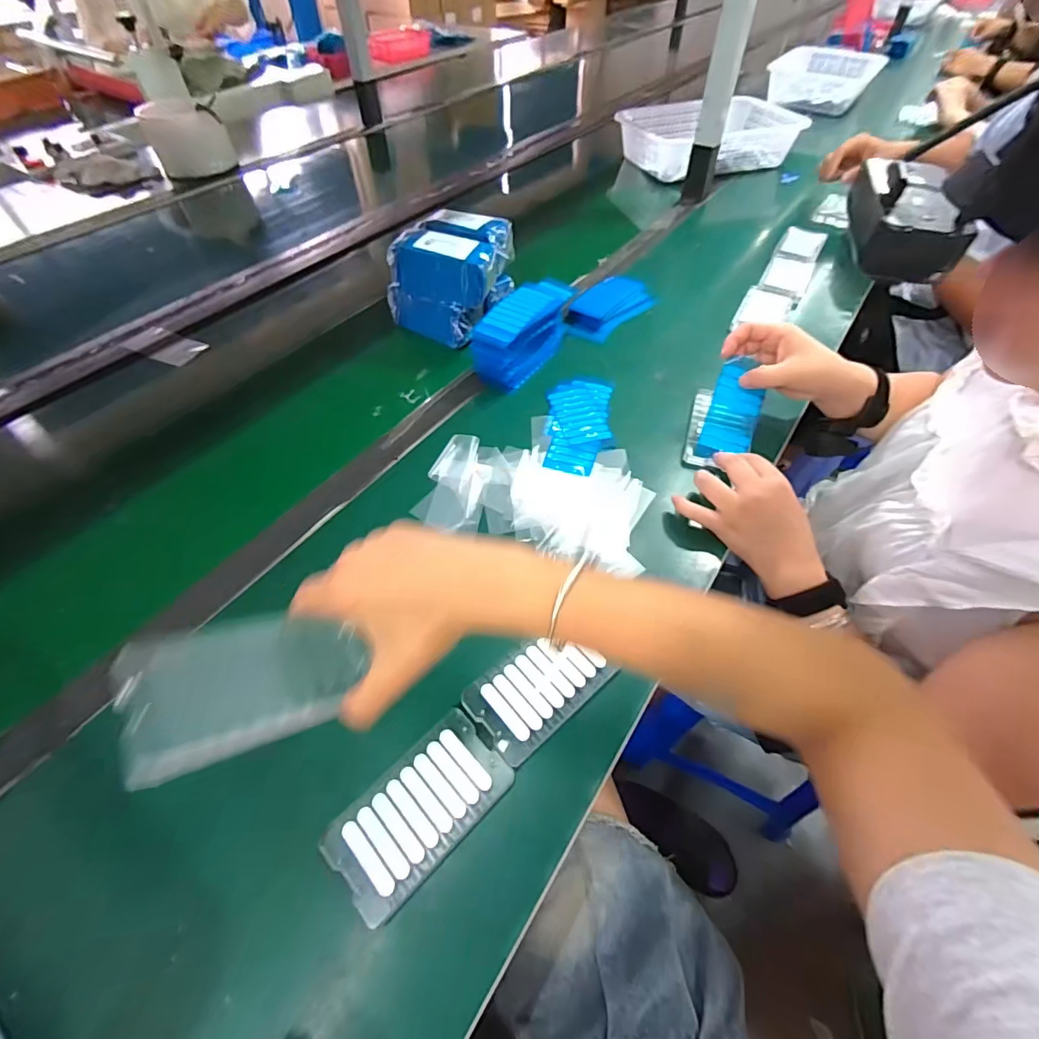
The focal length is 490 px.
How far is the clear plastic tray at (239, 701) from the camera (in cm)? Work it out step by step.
Endpoints: (114, 708), (368, 653)
Actual size: about 15.2 cm
Size in pixels = sqrt((368 - 114)^2 + (708 - 653)^2) = 260 px
Depth = focal length * actual size / size in pixels = 490 * 15.2 / 260 = 28.6 cm
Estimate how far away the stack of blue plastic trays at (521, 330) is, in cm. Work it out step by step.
Endpoints: (478, 376), (568, 286)
Actual size: about 16.7 cm
Size in pixels = sqrt((568 - 478)^2 + (376 - 286)^2) = 127 px
Depth = focal length * actual size / size in pixels = 490 * 16.7 / 127 = 64.4 cm
